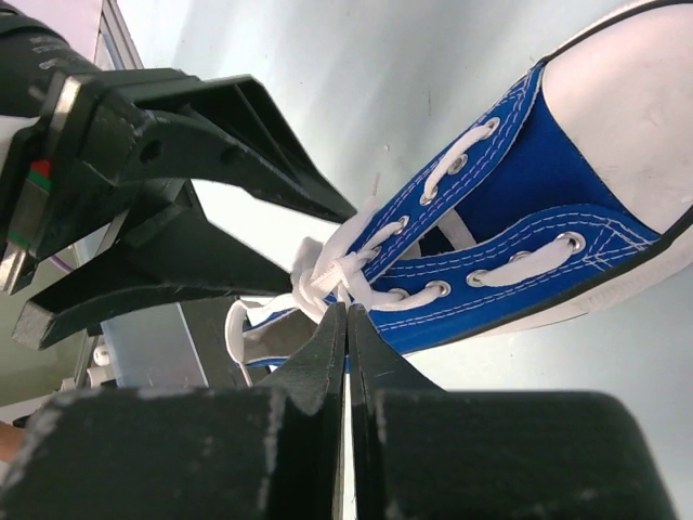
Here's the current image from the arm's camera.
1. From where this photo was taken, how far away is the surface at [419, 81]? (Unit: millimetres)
227 millimetres
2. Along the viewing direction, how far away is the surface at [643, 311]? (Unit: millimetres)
162 millimetres
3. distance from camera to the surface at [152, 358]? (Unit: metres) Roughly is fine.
0.60 metres
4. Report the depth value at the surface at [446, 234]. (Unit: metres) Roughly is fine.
0.17 metres
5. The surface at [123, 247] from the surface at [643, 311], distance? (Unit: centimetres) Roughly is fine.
21 centimetres
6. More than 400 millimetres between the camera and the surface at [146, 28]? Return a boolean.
true
